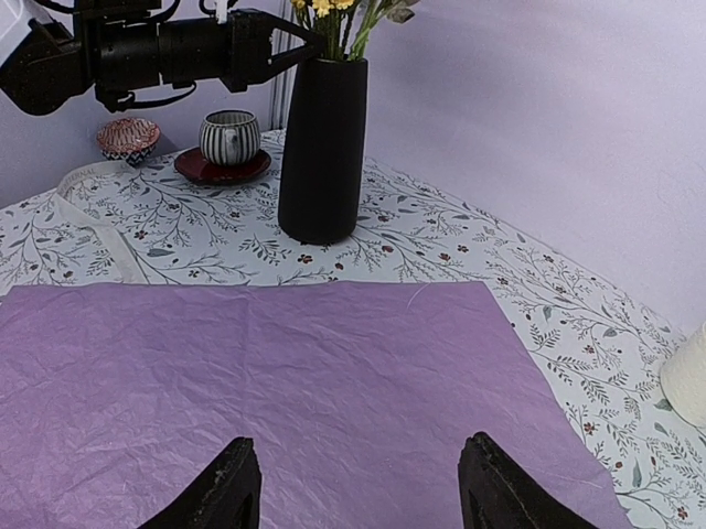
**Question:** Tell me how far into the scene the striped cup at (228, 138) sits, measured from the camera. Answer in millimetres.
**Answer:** I'd say 508 mm.

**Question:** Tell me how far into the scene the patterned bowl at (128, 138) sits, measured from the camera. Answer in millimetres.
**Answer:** I'd say 547 mm.

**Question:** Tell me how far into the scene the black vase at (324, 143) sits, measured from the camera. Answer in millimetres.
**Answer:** I'd say 375 mm.

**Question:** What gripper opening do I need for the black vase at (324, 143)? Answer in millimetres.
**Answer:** Around 88 mm across.

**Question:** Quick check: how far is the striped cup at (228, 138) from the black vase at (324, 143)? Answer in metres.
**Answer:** Around 0.211 m.

